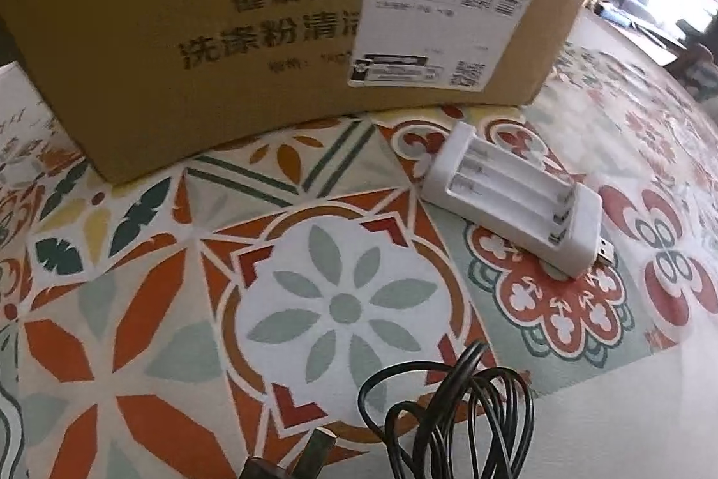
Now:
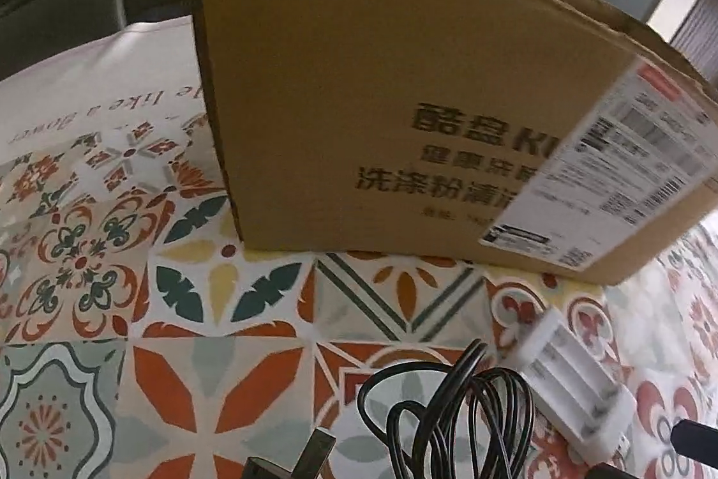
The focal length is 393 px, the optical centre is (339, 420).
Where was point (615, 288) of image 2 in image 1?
[532, 108]
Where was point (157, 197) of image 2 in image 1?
[29, 188]
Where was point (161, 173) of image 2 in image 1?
[31, 168]
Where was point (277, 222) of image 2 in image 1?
[127, 142]
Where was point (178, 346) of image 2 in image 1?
[63, 303]
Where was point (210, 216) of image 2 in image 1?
[77, 179]
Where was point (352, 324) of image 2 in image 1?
[235, 207]
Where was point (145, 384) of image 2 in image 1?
[39, 354]
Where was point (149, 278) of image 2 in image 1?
[30, 256]
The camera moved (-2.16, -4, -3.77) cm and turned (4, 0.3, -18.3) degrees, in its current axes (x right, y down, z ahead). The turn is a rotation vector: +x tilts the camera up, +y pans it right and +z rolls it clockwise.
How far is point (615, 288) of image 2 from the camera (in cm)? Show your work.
In image 1: (532, 108)
Lens distortion: too large to triangulate
Depth ~ 20.5 cm
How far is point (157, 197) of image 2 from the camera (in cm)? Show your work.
In image 1: (29, 188)
Lens distortion: too large to triangulate
Depth ~ 19.1 cm
